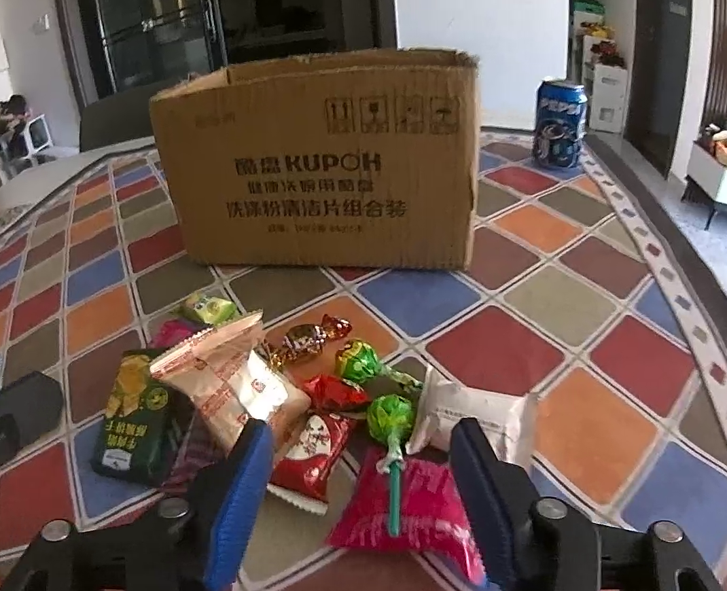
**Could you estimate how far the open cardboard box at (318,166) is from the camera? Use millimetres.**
About 267 mm.

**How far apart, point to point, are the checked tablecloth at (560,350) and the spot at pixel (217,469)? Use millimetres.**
Roughly 220 mm.

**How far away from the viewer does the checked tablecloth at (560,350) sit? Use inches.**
9.5 in from the camera.

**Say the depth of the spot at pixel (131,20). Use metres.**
About 1.395 m from the camera.

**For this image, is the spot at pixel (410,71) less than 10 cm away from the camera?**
no

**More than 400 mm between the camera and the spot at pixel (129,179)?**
yes

